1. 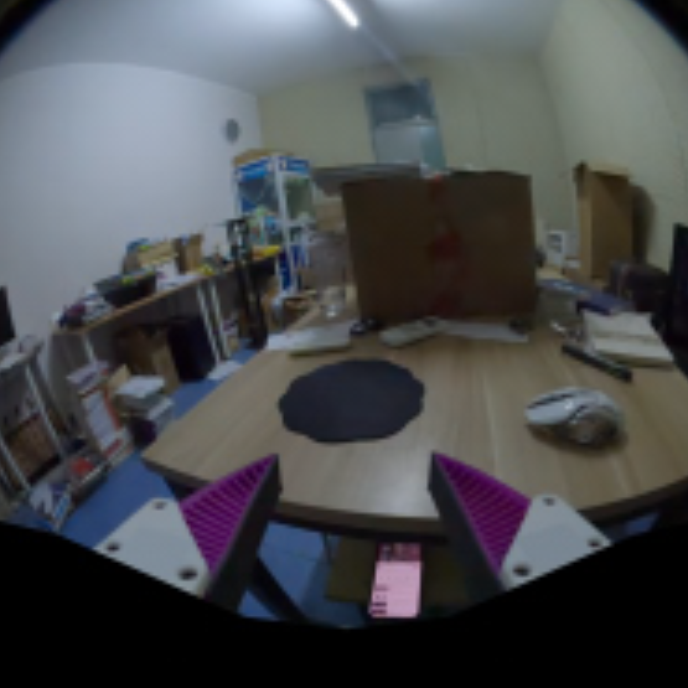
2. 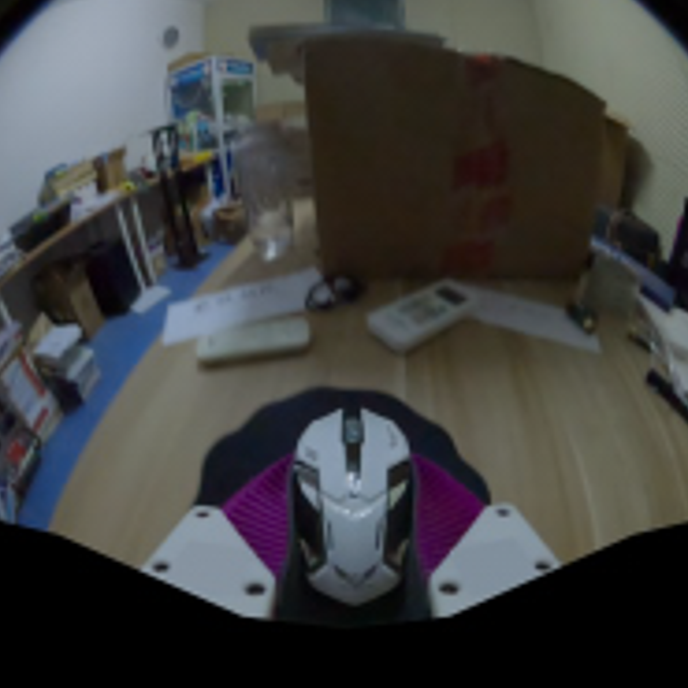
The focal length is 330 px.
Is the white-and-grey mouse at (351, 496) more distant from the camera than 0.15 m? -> no
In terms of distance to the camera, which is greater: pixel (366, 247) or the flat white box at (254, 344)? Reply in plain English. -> Pixel (366, 247) lies farther out.
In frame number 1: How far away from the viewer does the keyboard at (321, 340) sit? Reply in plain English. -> Close to 0.64 m.
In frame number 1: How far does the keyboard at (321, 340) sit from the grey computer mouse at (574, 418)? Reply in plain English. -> About 0.48 m.
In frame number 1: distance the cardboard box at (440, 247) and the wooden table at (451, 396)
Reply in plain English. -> I'd say 0.35 m.
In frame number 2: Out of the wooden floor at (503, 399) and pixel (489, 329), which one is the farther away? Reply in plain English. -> Pixel (489, 329), I'd say.
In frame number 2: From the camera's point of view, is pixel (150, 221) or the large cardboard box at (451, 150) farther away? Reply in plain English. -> I think pixel (150, 221).
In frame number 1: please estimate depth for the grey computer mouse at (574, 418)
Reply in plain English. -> About 0.27 m from the camera.
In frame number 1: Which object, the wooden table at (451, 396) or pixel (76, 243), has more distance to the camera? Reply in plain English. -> pixel (76, 243)
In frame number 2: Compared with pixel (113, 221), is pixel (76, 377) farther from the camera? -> no
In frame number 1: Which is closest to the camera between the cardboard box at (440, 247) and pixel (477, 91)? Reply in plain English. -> The cardboard box at (440, 247) is in front.
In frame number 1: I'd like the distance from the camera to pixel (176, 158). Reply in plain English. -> About 2.47 m.
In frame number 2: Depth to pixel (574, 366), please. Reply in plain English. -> It's 0.28 m away.
